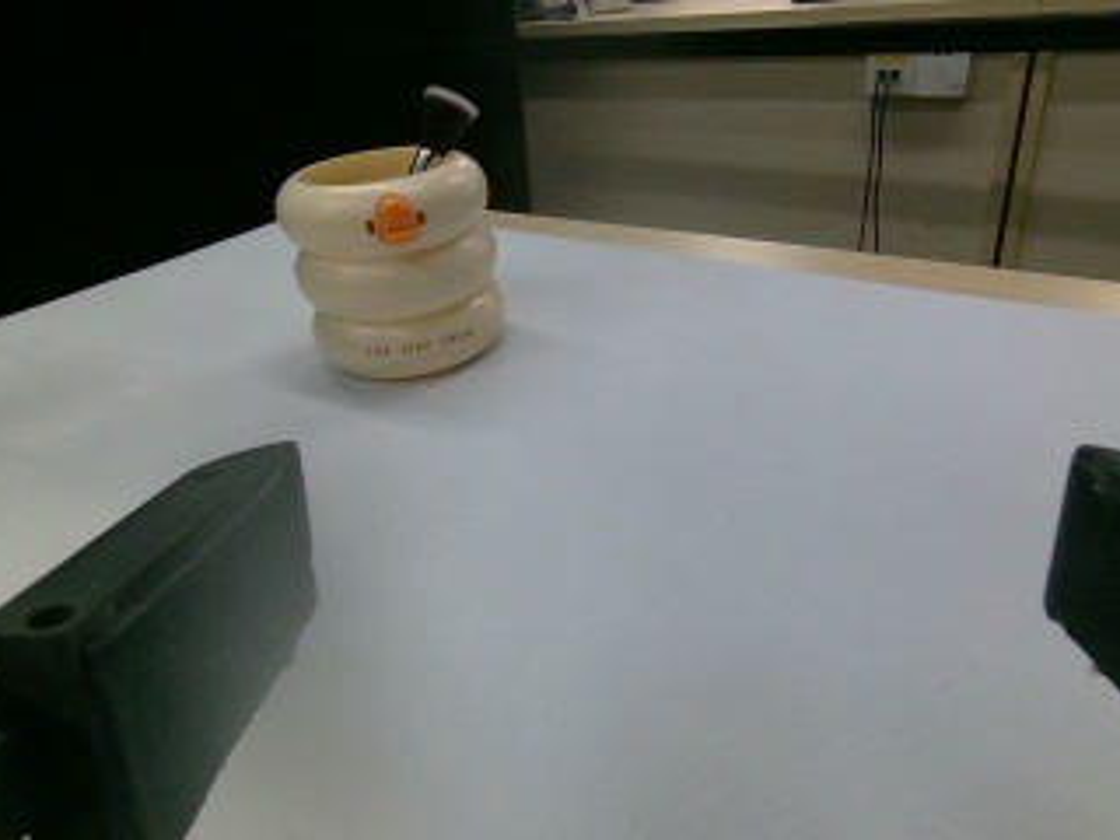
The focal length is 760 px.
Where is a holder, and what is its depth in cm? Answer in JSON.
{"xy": [390, 264], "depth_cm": 35.1}
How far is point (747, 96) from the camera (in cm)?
150.3
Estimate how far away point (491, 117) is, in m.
1.40
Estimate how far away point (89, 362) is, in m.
0.45
